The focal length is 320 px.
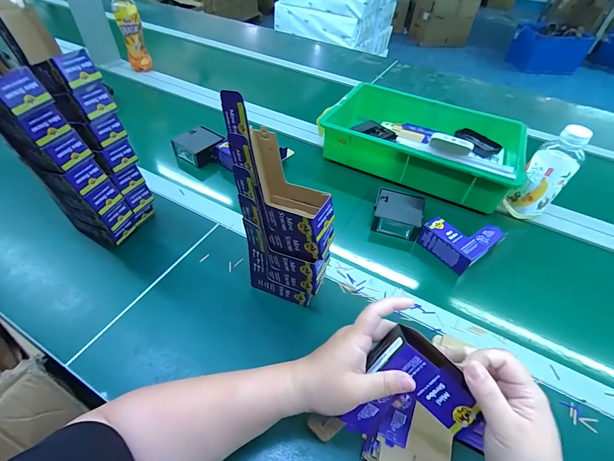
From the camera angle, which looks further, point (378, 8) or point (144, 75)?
point (378, 8)

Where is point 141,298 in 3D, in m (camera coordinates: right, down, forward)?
(-0.248, 0.103, 0.474)

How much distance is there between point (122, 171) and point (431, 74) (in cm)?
111.1

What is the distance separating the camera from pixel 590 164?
3.855 feet

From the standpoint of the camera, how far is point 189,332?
17.75 inches

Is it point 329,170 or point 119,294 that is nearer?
point 119,294

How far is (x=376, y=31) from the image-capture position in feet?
6.320

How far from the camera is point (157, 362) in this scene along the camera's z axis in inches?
16.32

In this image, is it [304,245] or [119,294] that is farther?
[119,294]

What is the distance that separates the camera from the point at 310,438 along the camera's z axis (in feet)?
1.195

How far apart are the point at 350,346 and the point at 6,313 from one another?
1.706 ft

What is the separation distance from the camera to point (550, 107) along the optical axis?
1036 millimetres

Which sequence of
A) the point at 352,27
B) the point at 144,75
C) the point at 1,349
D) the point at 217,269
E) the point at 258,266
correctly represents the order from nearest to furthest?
the point at 258,266 < the point at 217,269 < the point at 1,349 < the point at 144,75 < the point at 352,27

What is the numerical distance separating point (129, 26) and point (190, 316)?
92.3cm

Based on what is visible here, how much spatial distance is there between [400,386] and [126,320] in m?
0.380

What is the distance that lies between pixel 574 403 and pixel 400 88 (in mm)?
950

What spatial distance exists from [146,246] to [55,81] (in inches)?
11.49

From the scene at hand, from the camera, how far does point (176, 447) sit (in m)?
0.301

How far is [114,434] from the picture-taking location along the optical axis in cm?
29.6

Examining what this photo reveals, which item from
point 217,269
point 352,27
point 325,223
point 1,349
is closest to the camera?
point 325,223

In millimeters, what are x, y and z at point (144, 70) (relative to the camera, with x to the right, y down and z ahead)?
(-528, -521, 1027)

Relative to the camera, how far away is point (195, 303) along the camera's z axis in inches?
18.85

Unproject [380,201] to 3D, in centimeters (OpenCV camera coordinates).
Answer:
(14.0, -5.5, 60.2)
